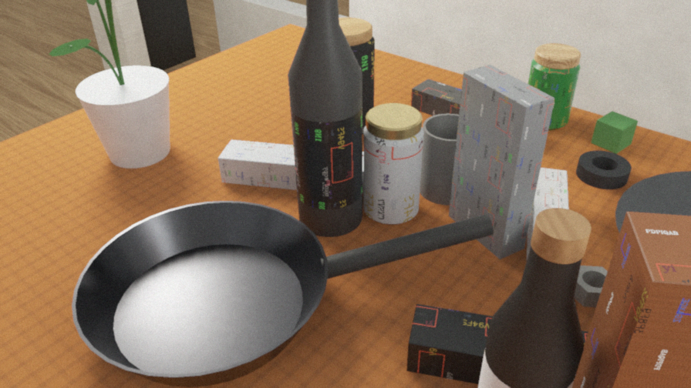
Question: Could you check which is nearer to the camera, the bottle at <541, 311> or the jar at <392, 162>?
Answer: The bottle.

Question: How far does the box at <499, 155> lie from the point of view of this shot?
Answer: Around 606 mm.

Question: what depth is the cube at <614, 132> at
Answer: Around 819 mm.

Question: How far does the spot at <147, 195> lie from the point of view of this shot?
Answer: Around 770 mm.

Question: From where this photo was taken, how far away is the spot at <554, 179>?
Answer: Around 704 mm.

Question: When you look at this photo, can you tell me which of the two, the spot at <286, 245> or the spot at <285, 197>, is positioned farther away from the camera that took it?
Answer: The spot at <285, 197>.

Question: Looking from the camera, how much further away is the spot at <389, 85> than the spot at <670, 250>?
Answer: Around 690 mm.

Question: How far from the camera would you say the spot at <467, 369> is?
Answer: Around 521 mm.

